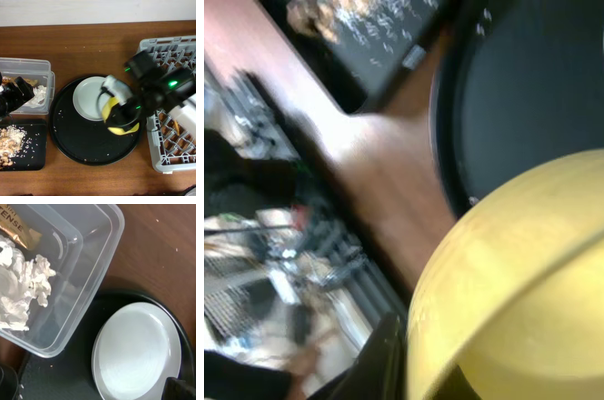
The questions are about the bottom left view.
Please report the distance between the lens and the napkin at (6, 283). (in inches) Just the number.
10.0
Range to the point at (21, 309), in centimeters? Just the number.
24.2
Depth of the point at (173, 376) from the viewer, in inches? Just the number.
17.2
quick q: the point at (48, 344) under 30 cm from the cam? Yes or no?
Yes.
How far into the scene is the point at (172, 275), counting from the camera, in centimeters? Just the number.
47.5
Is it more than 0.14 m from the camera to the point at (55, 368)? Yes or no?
Yes.
